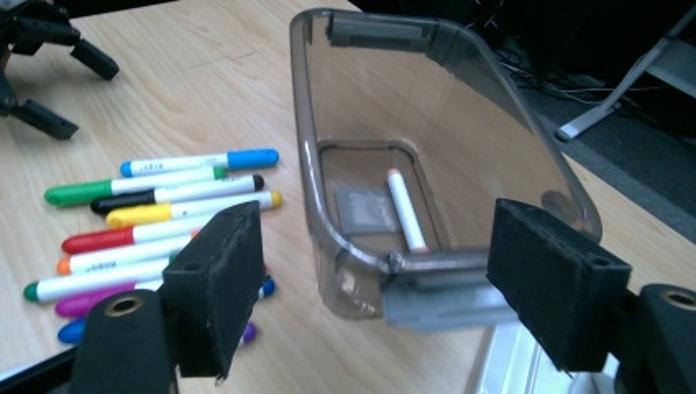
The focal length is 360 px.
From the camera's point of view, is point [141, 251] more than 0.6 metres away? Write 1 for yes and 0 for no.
0
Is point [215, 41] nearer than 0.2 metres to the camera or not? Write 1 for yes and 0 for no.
0
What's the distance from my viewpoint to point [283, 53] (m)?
0.467 metres
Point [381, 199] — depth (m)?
0.343 metres
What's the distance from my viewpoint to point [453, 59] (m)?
0.322 metres
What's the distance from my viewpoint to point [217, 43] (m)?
0.457 metres
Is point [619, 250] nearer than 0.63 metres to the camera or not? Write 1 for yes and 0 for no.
1
